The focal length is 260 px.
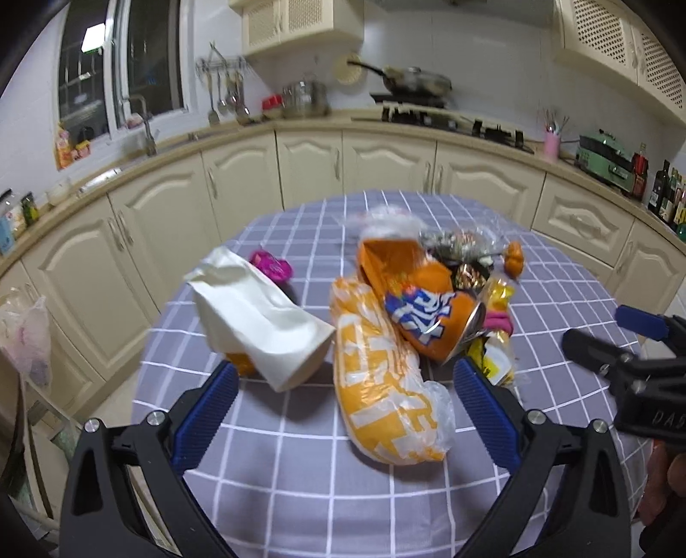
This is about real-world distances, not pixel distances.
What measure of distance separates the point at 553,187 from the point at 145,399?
1066 mm

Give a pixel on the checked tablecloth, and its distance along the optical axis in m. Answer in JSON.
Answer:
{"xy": [300, 485], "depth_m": 0.118}

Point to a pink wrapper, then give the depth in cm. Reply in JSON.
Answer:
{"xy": [270, 264], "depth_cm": 23.3}

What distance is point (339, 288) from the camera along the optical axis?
0.570 feet

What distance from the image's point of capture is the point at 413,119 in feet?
3.03

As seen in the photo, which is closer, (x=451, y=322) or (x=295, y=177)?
(x=451, y=322)

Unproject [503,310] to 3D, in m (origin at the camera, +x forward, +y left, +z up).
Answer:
(0.183, -0.126, -0.018)

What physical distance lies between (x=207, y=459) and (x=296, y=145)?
1.28 metres

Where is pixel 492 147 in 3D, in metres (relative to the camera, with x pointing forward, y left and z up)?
(0.691, -0.494, 0.465)

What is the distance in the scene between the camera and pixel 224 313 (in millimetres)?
136

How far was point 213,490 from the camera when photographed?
0.352 ft

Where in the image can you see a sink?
[103, 176]

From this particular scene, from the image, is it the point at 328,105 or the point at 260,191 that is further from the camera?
the point at 328,105

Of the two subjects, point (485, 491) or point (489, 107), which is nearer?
point (485, 491)

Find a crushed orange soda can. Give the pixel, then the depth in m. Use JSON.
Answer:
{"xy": [422, 309], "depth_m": 0.170}

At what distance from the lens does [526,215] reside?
74.6 centimetres

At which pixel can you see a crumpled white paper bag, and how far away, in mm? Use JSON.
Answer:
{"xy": [257, 318], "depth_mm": 140}

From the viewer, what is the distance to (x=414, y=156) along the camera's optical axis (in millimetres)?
873

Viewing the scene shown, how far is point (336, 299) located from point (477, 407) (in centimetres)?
11.1

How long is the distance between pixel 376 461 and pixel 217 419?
0.10 metres

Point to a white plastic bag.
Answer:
(24, 339)

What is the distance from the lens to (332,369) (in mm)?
182

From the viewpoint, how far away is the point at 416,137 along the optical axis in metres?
0.83
